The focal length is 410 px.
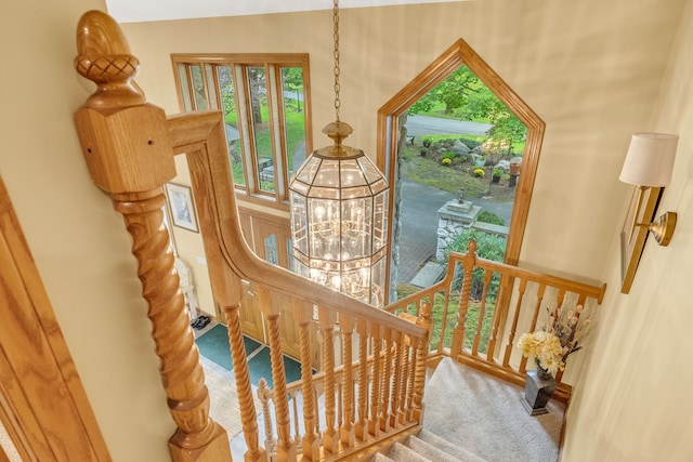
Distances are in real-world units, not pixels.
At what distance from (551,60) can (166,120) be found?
278cm

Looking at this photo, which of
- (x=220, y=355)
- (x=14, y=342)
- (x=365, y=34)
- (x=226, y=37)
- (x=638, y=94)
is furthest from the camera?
(x=220, y=355)

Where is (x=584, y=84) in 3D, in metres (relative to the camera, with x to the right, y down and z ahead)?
(1.53, -0.94, 2.63)

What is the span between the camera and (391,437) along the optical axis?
7.32 feet

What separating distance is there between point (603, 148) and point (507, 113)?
1450 mm

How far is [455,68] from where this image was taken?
3.12 metres

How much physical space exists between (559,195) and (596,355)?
1137mm

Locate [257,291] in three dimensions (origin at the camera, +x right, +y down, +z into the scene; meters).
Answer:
(-0.23, 0.16, 1.07)

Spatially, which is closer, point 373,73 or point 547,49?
point 547,49

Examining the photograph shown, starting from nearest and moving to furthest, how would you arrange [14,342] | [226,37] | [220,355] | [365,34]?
1. [14,342]
2. [365,34]
3. [226,37]
4. [220,355]

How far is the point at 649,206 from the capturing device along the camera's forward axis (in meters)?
1.83

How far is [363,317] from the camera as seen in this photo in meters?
1.52

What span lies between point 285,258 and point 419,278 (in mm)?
2118

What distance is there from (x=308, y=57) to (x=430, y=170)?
2704mm

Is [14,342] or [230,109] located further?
[230,109]

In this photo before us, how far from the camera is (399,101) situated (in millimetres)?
3316

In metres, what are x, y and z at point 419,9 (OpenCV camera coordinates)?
(0.54, -1.63, 3.01)

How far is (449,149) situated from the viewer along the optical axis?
5336 millimetres

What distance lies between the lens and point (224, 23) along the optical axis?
4004mm

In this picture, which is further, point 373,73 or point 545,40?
point 373,73

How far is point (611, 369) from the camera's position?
1.82 metres

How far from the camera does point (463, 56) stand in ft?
9.74

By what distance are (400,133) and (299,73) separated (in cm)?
117
